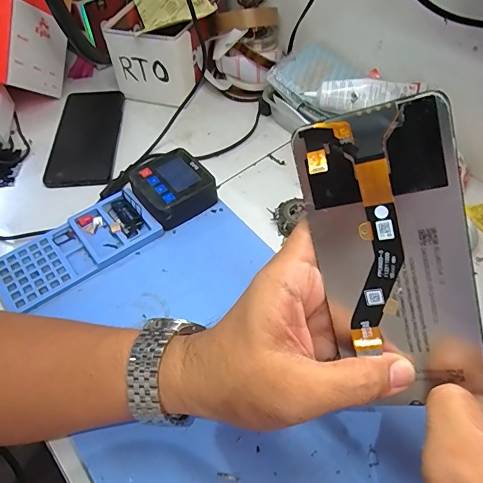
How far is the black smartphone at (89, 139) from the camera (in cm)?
48.9
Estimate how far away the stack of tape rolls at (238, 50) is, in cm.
52.3
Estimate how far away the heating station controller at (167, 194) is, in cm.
41.5
